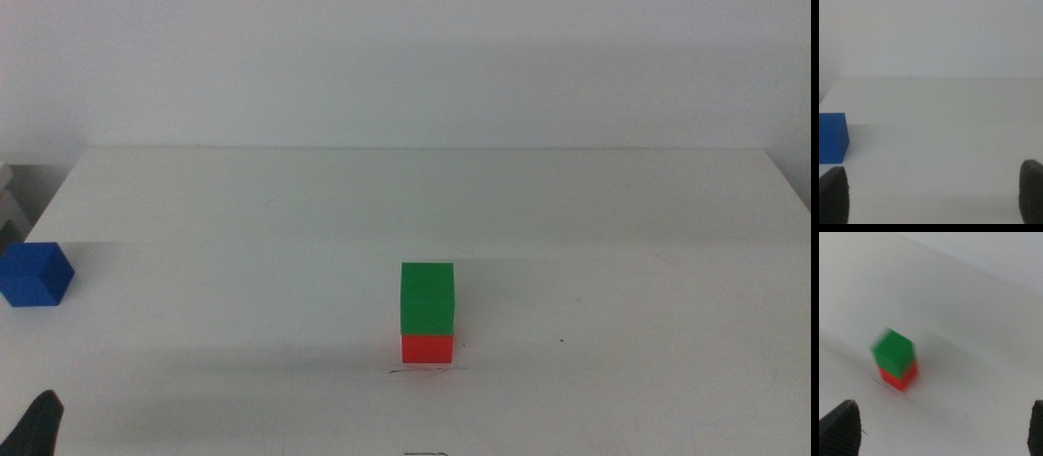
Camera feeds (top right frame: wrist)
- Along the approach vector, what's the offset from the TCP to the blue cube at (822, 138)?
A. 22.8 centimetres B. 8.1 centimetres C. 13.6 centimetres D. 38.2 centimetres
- A. 22.8 centimetres
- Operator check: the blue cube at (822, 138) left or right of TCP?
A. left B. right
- A. left
